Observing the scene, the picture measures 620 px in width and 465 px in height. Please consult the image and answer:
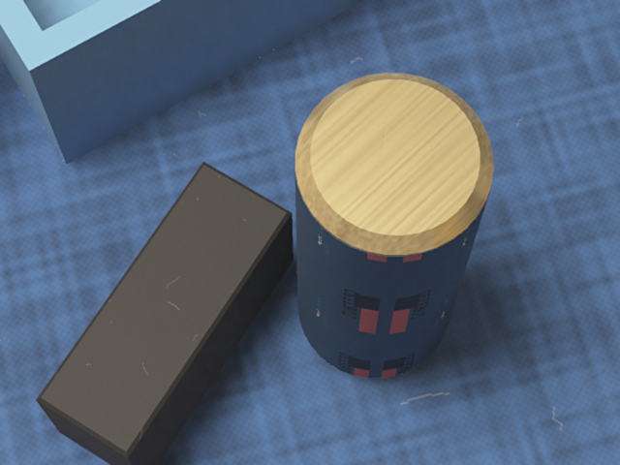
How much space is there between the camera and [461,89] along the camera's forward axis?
1.755ft

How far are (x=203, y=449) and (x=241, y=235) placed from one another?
0.078 metres

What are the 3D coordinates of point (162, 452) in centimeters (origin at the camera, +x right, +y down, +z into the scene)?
(-4.9, 7.4, 48.1)

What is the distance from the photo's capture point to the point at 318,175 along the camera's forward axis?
0.377 m

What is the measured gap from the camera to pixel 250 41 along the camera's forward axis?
1.717ft

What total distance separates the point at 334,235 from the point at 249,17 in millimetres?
155

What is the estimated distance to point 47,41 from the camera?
18.02 inches

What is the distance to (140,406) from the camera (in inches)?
17.45

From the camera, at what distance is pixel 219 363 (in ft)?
1.603

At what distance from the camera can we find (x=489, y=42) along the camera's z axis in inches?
21.34

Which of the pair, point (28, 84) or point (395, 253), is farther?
point (28, 84)

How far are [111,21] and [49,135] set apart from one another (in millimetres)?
76

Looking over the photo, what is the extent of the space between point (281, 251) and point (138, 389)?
7.2 centimetres

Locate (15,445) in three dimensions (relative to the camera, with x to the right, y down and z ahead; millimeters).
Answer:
(-100, 72, 488)

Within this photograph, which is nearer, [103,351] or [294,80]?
[103,351]

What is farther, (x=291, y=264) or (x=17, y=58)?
(x=291, y=264)

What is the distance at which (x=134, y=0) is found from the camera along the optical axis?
1.519ft
